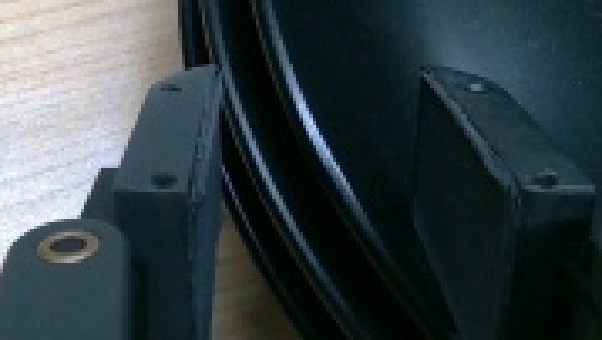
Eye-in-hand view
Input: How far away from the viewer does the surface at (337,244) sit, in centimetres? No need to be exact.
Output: 9
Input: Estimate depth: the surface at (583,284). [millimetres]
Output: 72
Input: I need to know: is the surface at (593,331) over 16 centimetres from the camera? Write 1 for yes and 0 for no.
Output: 0
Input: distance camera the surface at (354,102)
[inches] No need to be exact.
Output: 5
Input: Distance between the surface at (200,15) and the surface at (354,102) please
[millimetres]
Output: 28
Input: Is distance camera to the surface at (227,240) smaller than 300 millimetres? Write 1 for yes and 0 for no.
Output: 1
